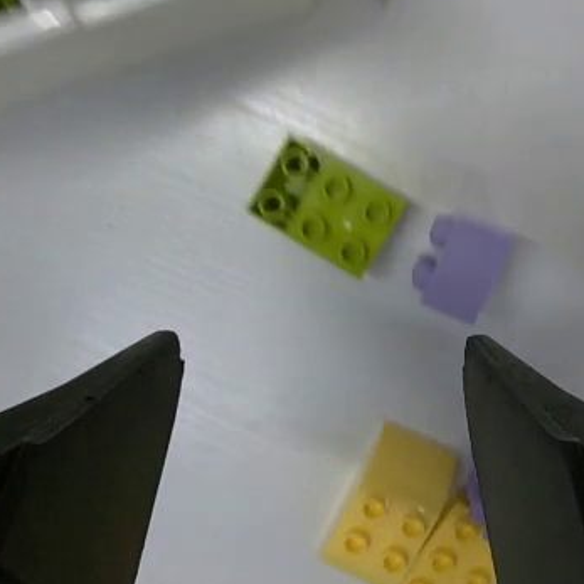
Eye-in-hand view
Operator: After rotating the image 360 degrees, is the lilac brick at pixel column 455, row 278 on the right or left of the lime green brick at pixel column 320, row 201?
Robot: Right
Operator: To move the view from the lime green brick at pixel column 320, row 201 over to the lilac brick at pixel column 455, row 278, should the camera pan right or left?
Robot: Right
